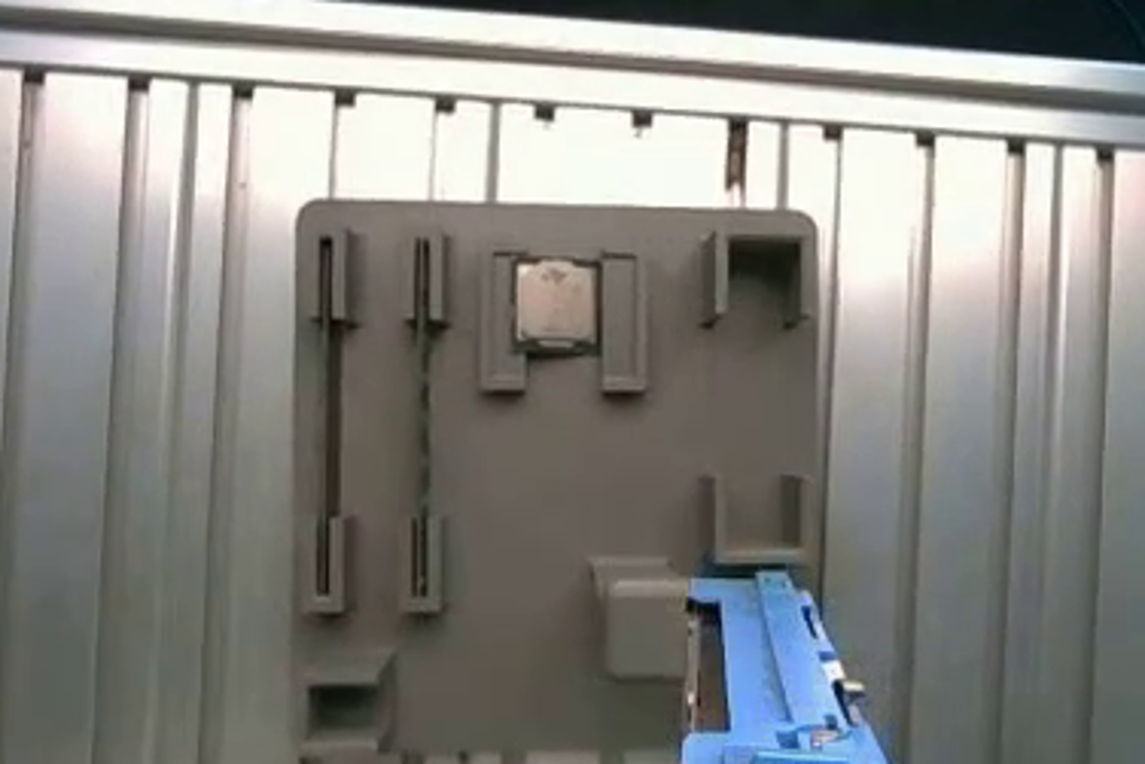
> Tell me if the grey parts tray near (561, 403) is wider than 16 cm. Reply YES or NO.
YES
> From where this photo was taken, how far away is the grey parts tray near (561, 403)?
~47.8 cm
